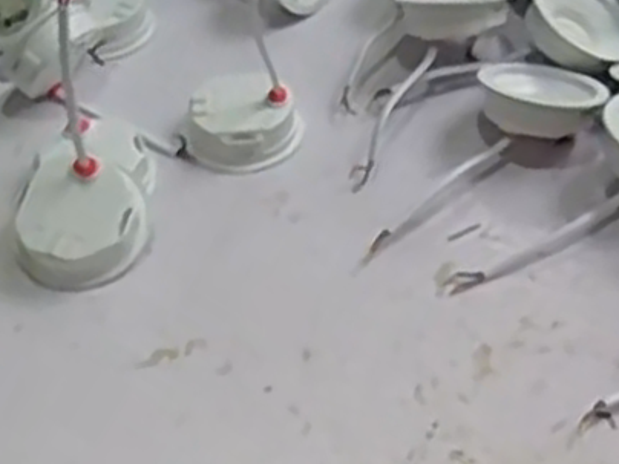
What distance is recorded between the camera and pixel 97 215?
55.5cm

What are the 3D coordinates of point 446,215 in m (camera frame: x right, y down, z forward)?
(0.073, -0.009, 0.579)

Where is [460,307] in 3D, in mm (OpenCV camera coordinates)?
(75, 37, 541)

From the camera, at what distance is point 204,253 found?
57.3 cm

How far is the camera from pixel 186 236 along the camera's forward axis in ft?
1.903

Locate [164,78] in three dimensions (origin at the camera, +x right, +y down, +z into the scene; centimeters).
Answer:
(-8.8, -9.4, 66.2)

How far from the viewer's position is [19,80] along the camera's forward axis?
641mm

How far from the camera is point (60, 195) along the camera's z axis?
21.97 inches

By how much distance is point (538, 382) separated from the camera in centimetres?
50.7

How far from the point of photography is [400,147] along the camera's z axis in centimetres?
61.9

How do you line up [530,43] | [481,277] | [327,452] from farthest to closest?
[530,43], [481,277], [327,452]

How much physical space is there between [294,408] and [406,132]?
0.643 feet

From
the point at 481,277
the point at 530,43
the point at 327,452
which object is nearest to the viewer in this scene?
the point at 327,452

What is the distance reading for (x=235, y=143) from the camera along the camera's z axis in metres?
0.608

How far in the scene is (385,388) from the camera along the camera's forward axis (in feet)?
1.675

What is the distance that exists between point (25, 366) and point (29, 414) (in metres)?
0.027

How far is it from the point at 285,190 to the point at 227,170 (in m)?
0.037

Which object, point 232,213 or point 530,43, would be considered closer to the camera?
point 232,213

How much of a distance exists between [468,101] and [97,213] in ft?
0.742

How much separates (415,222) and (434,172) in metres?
0.041

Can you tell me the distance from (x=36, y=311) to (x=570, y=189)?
289 mm
